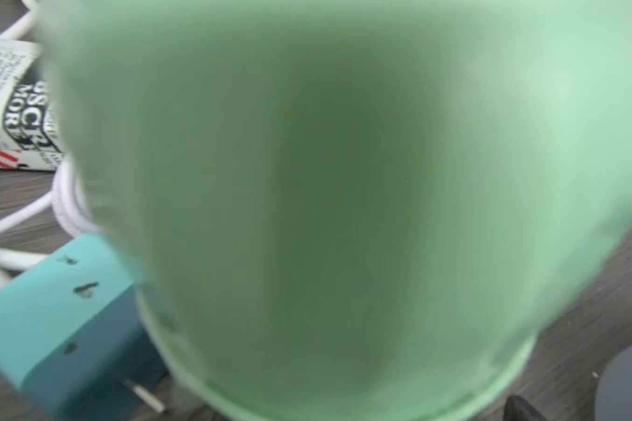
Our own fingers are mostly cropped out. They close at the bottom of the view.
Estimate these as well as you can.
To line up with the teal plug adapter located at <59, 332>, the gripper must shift left.
